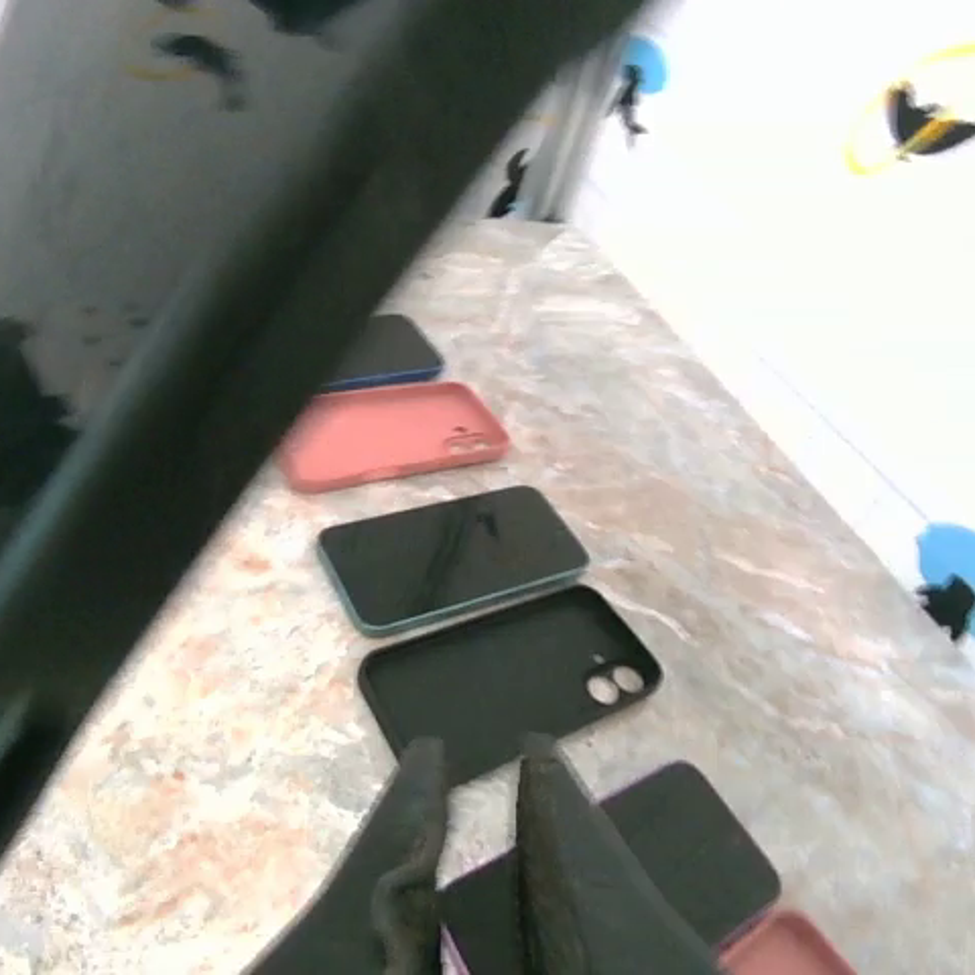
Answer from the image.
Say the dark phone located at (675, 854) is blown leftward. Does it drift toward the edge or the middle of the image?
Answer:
The middle.
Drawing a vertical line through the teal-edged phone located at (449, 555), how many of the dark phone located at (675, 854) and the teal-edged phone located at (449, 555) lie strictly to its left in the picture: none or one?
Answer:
None.
